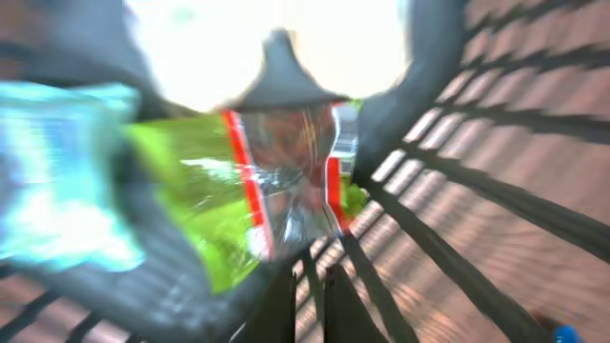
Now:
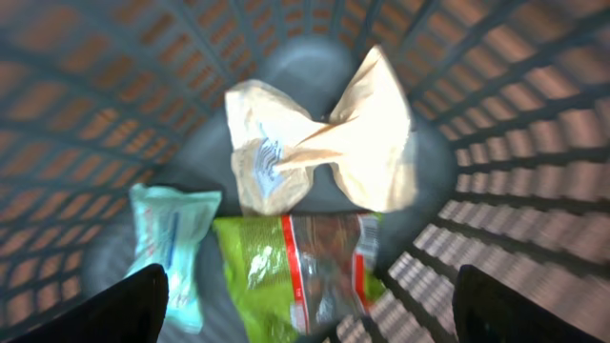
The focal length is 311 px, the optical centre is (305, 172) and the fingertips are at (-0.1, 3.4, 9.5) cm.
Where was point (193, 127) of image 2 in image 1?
out of view
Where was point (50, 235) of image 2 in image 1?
out of view
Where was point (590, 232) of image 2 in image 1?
out of view
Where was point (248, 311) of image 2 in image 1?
[197, 236]
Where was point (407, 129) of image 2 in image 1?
out of view
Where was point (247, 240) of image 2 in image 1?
[182, 150]
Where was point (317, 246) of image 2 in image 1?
[276, 150]
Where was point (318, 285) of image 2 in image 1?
[282, 201]
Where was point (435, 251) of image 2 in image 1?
[433, 141]
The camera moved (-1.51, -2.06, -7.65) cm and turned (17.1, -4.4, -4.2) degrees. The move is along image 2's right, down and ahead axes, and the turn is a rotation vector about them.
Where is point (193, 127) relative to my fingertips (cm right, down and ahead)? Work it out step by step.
In image 1: out of view, so can't triangulate
Depth by eye ≈ 28.3 cm
Right of the camera = (x − centre x) × depth ÷ focal length = (193 − 305) × 28.3 ÷ 311 = -10.2 cm
Down from the camera = (y − centre y) × depth ÷ focal length = (127 − 172) × 28.3 ÷ 311 = -4.1 cm
Offset = (right, down, depth) − fingertips = (-10.2, -4.1, 28.3) − (-0.1, 3.4, 9.5) = (-10.1, -7.5, 18.8) cm
Would closing now pinch that exact spot? no
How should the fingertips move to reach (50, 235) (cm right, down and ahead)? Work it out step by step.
In image 1: out of view, so can't triangulate
Depth by eye ≈ 24.2 cm
Right of the camera ≈ -20.1 cm
Down from the camera ≈ 5.0 cm
Offset = (right, down, depth) − fingertips = (-20.1, 5.0, 24.2) − (-0.1, 3.4, 9.5) = (-20.0, 1.6, 14.7) cm
Would closing now pinch that exact spot? no
